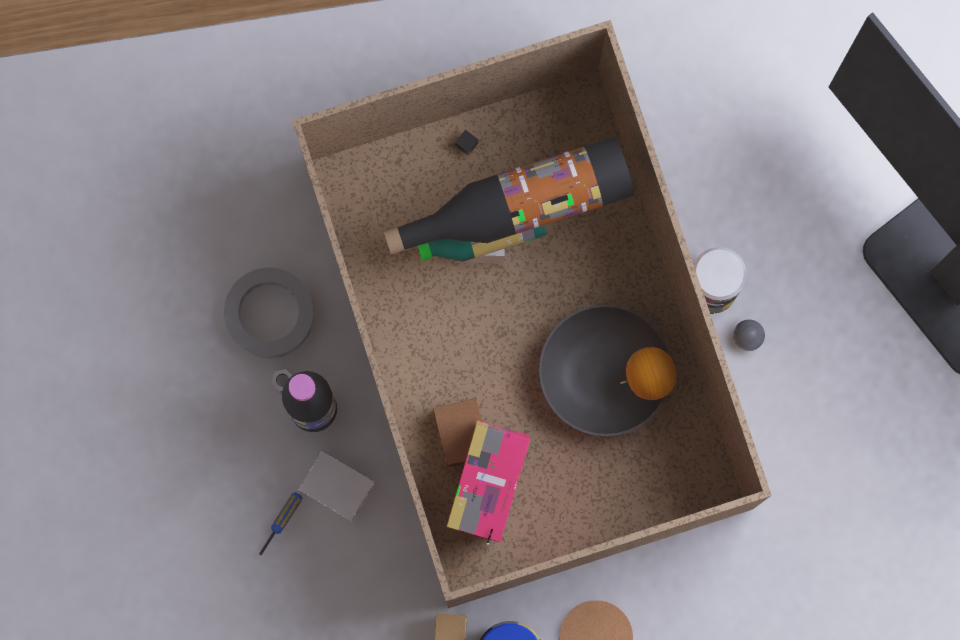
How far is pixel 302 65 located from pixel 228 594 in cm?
67.8

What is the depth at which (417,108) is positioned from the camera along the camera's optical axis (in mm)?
3382

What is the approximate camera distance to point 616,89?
337.5 centimetres

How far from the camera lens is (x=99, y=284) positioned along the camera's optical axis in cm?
346.1

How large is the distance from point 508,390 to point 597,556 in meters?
0.26

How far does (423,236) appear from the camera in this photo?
3296mm

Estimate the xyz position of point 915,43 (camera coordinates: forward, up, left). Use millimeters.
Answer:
(3506, 354, -557)

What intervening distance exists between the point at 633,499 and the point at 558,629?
0.612ft

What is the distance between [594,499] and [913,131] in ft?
2.01

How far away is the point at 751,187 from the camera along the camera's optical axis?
11.414ft

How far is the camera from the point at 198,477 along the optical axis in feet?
11.24

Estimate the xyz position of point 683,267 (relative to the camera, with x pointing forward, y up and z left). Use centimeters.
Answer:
(327.7, 6.3, -24.3)

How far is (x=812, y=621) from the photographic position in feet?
11.16

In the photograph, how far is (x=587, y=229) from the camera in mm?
3468
